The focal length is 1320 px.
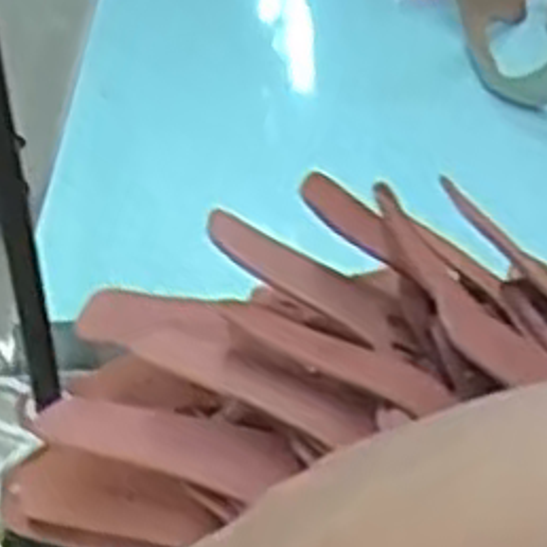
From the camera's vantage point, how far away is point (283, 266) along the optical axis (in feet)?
1.603

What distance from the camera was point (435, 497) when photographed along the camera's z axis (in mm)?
264

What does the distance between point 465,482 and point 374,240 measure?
22.7cm

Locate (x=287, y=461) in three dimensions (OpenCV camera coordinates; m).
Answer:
(0.005, 0.064, 0.462)

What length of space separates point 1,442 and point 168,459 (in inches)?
4.96

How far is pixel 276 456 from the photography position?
0.463m

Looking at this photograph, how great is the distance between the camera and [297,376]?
0.463m

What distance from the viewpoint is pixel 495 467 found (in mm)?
262

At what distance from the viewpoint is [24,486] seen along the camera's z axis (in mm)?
505

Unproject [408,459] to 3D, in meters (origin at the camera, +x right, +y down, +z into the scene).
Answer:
(0.028, 0.038, 0.276)

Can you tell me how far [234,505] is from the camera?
1.497 feet

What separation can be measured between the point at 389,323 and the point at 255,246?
0.059 m

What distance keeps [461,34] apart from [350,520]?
52.7 cm

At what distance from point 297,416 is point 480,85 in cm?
33.0

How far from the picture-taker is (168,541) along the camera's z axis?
47.5 centimetres

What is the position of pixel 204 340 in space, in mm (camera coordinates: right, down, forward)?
(-25, 24, 472)

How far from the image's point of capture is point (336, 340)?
1.564 ft
